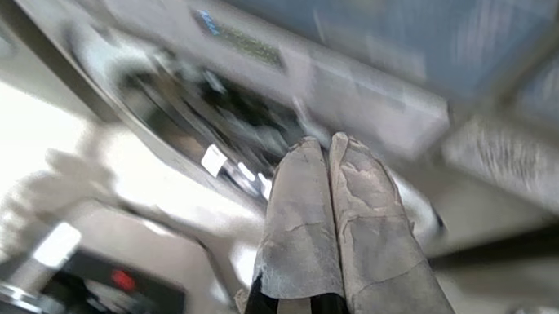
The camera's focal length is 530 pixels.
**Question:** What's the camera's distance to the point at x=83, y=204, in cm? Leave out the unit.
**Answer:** 127.9

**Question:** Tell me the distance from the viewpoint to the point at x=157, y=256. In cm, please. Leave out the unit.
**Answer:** 124.5

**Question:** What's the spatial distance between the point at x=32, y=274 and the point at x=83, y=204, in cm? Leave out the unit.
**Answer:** 19.5

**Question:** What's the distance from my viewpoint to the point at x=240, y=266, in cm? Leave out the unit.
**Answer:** 123.1

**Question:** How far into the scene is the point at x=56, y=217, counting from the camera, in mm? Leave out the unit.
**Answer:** 1278

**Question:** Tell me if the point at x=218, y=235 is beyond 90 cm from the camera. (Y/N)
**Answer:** Y

